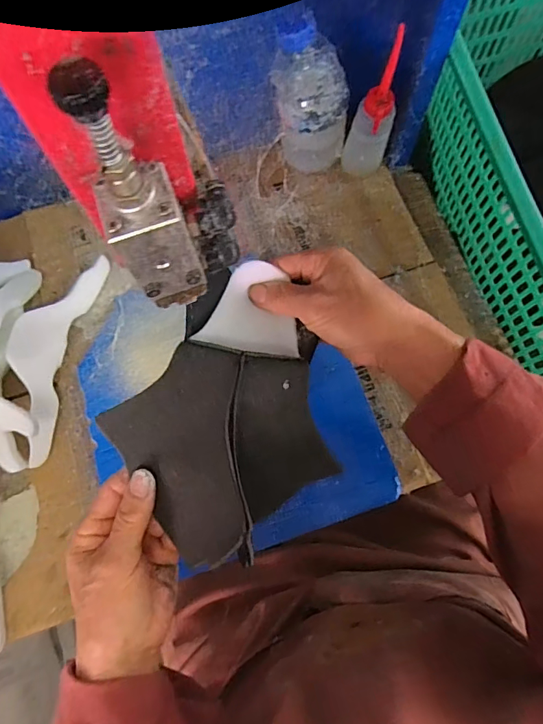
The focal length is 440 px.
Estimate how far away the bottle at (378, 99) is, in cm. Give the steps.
Edges: (404, 24), (354, 175)
Actual size ~ 18.4 cm
Size in pixels = sqrt((404 - 354)**2 + (175 - 24)**2) = 159 px
Depth = focal length * actual size / size in pixels = 440 * 18.4 / 159 = 50.9 cm
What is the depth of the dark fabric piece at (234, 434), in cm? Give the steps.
Edges: (209, 279), (333, 477)
Actual size ~ 16.7 cm
Size in pixels = sqrt((333 - 209)**2 + (477 - 279)**2) = 234 px
Depth = focal length * actual size / size in pixels = 440 * 16.7 / 234 = 31.4 cm
